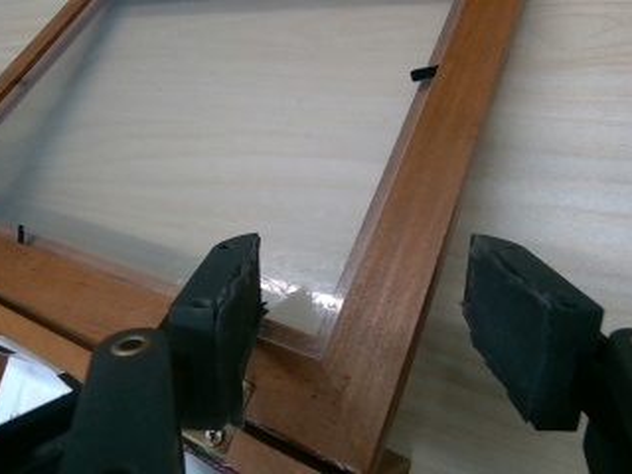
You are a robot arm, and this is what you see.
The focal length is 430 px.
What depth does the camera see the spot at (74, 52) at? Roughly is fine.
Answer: Estimated at 11 inches.
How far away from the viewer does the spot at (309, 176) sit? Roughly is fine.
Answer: 7 inches from the camera.
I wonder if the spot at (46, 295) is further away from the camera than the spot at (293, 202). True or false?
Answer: False.
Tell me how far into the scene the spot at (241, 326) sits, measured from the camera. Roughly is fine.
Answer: 3 inches or so.
